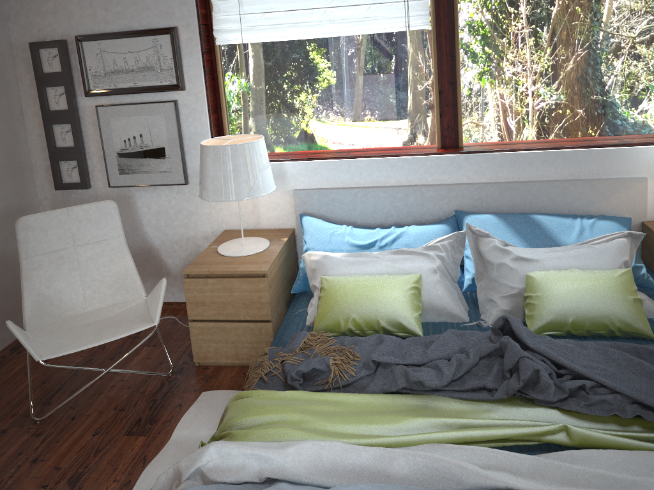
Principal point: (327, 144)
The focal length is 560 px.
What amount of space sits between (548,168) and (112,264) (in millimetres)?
2397

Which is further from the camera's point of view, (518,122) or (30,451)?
(518,122)

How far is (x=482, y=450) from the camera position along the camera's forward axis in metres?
1.59

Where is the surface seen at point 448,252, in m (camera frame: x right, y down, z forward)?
(0.58, 0.52, 2.67)

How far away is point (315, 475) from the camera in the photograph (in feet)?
5.14

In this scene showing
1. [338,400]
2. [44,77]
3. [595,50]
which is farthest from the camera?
[44,77]

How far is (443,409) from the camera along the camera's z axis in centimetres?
178

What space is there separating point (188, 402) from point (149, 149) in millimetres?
1430

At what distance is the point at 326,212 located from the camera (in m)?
3.17

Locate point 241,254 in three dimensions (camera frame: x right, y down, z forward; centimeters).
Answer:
(-44, 57, 286)

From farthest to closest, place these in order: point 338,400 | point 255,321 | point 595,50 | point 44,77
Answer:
1. point 44,77
2. point 595,50
3. point 255,321
4. point 338,400

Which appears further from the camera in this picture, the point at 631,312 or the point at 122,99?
the point at 122,99

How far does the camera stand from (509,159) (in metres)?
2.99

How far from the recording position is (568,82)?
3005 mm

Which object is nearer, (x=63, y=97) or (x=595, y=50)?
(x=595, y=50)

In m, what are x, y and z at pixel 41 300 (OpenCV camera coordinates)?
(-1.43, 0.78, 2.79)

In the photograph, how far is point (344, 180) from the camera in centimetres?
316

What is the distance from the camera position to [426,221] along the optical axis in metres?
3.09

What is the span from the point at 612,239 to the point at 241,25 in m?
2.21

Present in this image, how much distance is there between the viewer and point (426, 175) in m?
3.08

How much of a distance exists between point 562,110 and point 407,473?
83.9 inches

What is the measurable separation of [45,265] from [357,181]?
5.58 ft

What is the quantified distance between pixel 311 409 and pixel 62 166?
2346 millimetres
